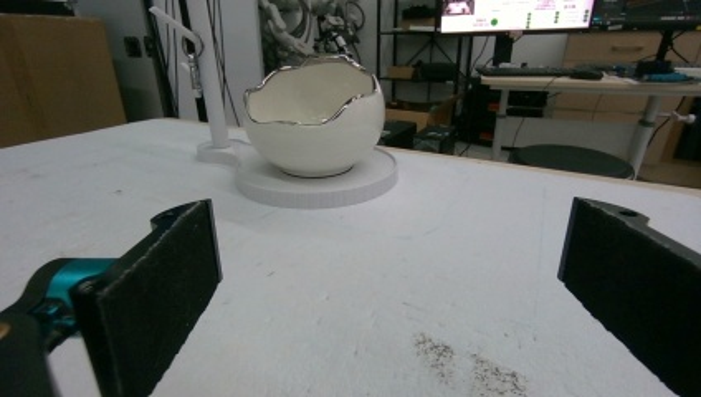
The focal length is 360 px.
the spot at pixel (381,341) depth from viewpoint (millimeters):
174
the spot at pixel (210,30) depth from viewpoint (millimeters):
393
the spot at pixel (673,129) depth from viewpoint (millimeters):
1923
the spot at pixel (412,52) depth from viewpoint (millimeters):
3327
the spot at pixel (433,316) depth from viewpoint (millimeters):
189
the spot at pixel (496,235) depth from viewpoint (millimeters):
264
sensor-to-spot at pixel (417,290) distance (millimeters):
208
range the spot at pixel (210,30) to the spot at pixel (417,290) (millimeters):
357
